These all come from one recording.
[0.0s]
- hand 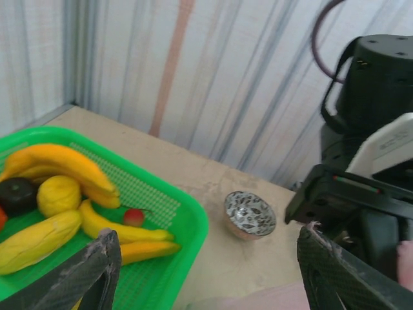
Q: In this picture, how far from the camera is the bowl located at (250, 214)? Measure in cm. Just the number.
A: 57.7
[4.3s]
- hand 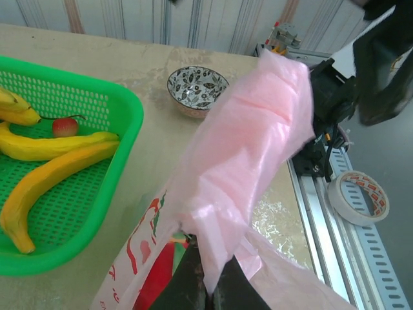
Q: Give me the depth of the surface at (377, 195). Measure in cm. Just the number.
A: 43.3
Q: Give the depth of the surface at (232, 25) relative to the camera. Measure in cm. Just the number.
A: 64.1
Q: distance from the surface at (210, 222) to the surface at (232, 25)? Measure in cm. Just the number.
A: 66.5
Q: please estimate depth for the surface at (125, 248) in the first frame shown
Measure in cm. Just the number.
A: 39.9
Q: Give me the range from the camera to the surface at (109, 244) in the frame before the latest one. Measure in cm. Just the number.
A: 8.1
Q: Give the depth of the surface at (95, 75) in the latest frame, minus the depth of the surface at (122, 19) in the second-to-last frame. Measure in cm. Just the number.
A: -11.8
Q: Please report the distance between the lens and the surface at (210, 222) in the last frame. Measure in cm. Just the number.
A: 7.9
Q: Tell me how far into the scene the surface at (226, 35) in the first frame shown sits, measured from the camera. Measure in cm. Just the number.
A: 61.1
